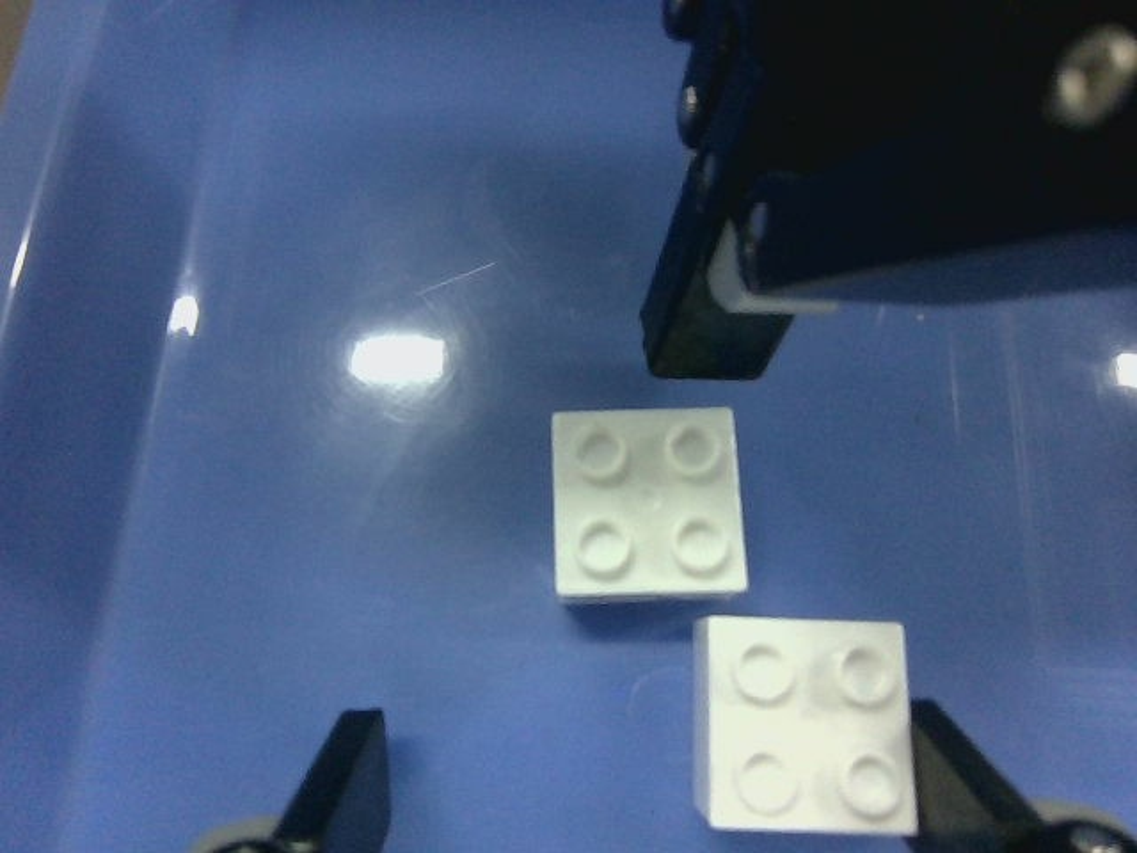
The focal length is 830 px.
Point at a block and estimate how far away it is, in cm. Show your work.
Pixel: (645, 480)
Edge pixels: (644, 410), (652, 597)
Size in the image = sqrt((652 - 644)^2 + (597 - 410)^2) = 187 px
Actual size: about 3.2 cm
Distance from the camera = focal length * actual size / size in the image = 830 * 3.2 / 187 = 14.2 cm
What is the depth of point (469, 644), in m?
0.155
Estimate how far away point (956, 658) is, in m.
0.152
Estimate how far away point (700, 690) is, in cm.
14.3
